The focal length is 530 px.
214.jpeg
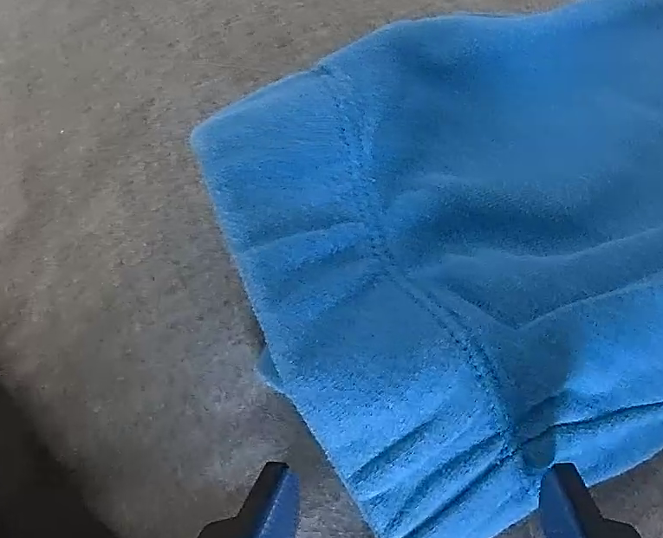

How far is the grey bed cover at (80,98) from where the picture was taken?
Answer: Around 0.204 metres.
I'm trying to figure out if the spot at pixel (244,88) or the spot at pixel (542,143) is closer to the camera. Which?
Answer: The spot at pixel (542,143).
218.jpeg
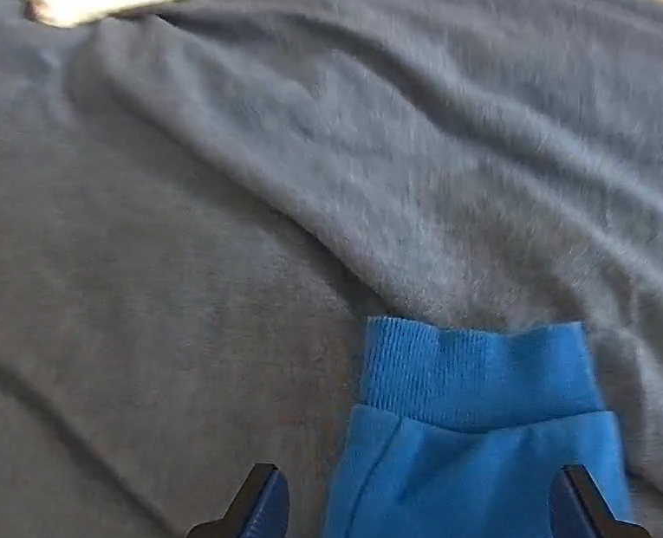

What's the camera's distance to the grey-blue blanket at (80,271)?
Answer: Around 0.234 metres.
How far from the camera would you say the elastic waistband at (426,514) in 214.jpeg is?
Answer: Around 0.107 metres.
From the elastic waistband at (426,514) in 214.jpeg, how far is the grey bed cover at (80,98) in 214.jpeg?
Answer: Around 0.208 metres.
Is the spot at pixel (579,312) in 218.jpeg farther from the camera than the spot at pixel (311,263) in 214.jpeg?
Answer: Yes.
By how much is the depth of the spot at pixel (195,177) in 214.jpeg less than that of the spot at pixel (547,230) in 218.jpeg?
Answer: 0.045 metres.
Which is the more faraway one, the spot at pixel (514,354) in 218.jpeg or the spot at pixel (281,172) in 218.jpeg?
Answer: The spot at pixel (281,172) in 218.jpeg.
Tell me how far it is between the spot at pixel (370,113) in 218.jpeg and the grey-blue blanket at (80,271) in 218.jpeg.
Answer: Around 0.160 metres.
